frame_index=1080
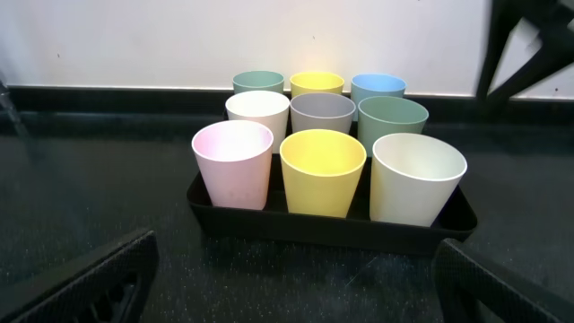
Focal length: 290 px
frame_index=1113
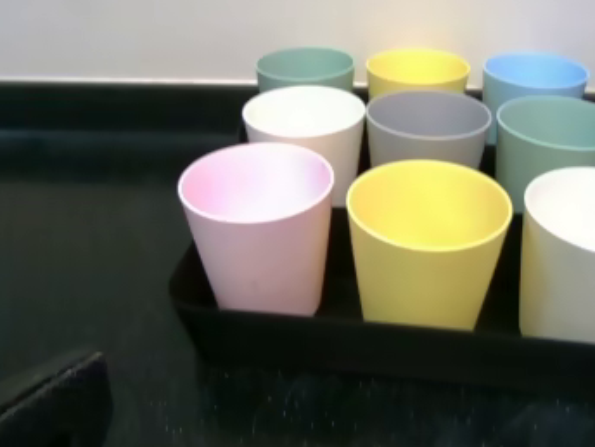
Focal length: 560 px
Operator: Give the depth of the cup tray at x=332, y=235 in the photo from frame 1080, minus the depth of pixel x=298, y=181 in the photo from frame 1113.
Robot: -5.3 cm
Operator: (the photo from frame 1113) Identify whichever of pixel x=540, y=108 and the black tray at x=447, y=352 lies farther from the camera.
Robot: pixel x=540, y=108
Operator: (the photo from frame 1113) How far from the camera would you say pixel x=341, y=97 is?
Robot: around 40.6 cm
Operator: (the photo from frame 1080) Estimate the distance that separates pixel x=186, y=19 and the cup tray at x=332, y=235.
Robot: around 45.2 cm
